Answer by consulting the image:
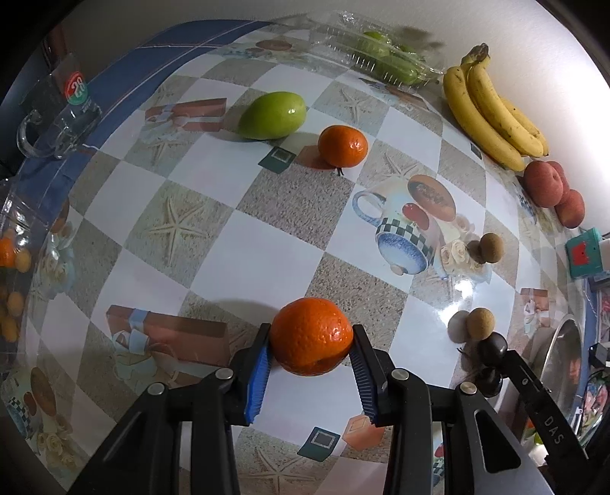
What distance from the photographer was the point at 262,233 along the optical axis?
148 millimetres

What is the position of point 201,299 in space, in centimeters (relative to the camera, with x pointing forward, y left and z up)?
(13.2, 6.6, -1.9)

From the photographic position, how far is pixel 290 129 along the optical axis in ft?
0.51

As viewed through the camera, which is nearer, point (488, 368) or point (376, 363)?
point (376, 363)

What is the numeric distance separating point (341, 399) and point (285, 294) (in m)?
0.08

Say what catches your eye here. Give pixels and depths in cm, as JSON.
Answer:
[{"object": "table", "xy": [267, 236], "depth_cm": 14.8}, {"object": "green fruit", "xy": [273, 116], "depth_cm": 14.0}]

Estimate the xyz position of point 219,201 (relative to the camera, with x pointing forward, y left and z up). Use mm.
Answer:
(149, 62, 46)

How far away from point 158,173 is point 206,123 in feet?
0.20

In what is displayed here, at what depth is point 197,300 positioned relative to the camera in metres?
0.13

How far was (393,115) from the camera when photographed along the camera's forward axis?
0.19 meters

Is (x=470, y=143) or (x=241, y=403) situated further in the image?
(x=470, y=143)

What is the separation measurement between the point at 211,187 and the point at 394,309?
154mm

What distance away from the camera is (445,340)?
0.493 feet

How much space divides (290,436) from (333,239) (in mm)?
132

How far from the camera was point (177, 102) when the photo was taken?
165 mm

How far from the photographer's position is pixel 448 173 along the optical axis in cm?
18.7

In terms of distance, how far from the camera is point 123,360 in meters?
0.11

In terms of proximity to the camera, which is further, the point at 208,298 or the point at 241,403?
the point at 208,298
